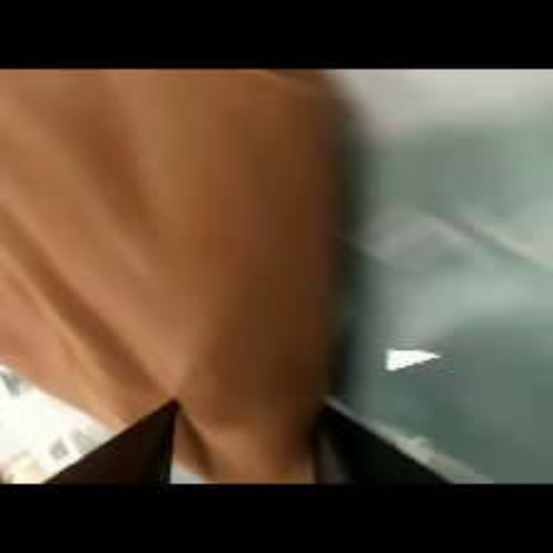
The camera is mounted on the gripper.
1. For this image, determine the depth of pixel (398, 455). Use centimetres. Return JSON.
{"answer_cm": 14.7}
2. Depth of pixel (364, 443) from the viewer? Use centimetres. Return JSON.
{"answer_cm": 15.6}
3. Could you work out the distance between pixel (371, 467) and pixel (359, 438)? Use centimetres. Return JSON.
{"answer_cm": 1.7}
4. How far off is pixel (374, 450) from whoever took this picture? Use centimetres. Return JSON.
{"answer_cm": 15.1}
